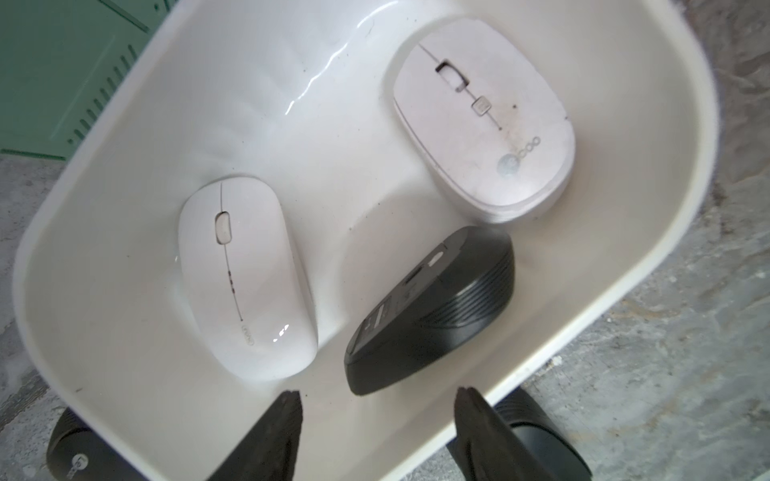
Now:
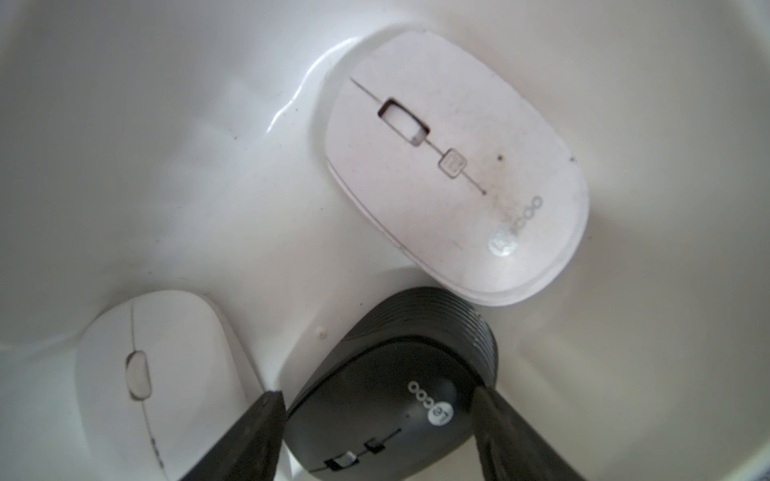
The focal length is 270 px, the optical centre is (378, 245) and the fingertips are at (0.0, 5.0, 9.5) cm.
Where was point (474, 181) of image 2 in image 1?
[494, 119]
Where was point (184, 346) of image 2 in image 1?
[255, 215]
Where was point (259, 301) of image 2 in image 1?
[308, 197]
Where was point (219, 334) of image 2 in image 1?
[279, 212]
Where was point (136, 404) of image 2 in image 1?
[220, 246]
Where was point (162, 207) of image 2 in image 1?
[250, 111]
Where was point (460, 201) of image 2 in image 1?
[482, 133]
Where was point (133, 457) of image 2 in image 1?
[215, 283]
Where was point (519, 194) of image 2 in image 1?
[525, 133]
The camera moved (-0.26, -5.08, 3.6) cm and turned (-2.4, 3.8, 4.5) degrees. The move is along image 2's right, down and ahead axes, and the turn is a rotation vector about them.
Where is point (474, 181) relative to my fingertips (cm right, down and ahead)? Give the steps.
In image 1: (494, 119)
Lens distortion: small, but non-square pixels can throw off triangulation
Depth by eye ≈ 8.4 cm
Right of the camera = (x - centre x) * depth / focal length = (474 - 378) * 8.4 / 270 = 3.0 cm
Down from the camera = (y - centre y) * depth / focal length = (181 - 245) * 8.4 / 270 = -2.0 cm
Offset = (right, down, depth) - fingertips = (3.0, -2.0, 8.4) - (0.0, 5.0, 9.5) = (3.0, -7.0, -1.1) cm
If I closed now, would that point be between the fingertips? no
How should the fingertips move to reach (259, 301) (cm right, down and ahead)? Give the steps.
In image 1: (308, 197)
Lens distortion: small
Without the rotation = (308, 197) rotated by (2.4, -3.8, -4.5) degrees = (284, 191)
Parallax in y = 191 - 301 = -110 px
Pixels from centre = 191 - 245 = -54 px
Depth = (focal length * move down - pixels from centre * move ahead) / parallax = (270 * (-5.08) - (-54) * 3.6) / (-110) = (-1371.6 - (-194.4)) / (-110) = -1177.2 / (-110) = 10.7 cm
Right of the camera = (x - centre x) * depth / focal length = (259 - 378) * 10.7 / 270 = -4.7 cm
Down from the camera = (y - centre y) * depth / focal length = (301 - 245) * 10.7 / 270 = 2.2 cm
Offset = (right, down, depth) - fingertips = (-4.7, 2.2, 10.7) - (0.0, 5.0, 9.5) = (-4.7, -2.8, 1.2) cm
If I closed now, would that point be between the fingertips? no
